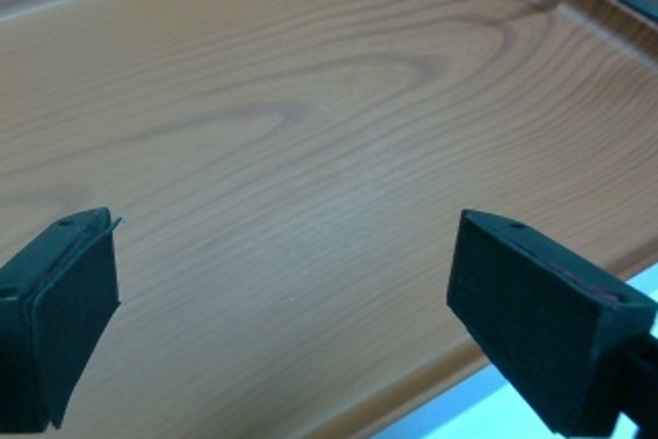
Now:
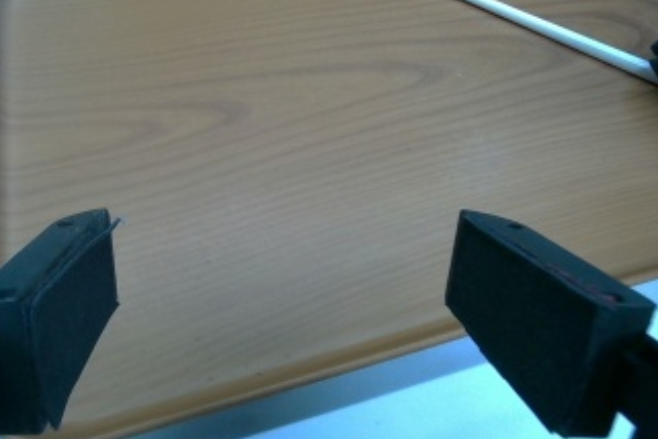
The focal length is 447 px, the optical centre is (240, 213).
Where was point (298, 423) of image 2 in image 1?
out of view
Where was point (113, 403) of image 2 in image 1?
out of view
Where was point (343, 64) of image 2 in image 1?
[197, 117]
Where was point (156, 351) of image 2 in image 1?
out of view
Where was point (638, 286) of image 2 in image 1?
hidden
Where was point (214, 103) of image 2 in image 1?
[50, 190]
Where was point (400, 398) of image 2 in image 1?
out of view
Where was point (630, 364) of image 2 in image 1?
on the gripper
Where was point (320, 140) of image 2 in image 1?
[174, 216]
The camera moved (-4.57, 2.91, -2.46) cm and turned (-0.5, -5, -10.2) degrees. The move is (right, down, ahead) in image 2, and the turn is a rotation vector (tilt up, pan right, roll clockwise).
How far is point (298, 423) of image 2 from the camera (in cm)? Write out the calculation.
Match in image 1: out of view, so can't triangulate
Estimated depth ≈ 13.8 cm
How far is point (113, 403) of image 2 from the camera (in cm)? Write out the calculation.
Match in image 1: out of view, so can't triangulate
Estimated depth ≈ 14.1 cm
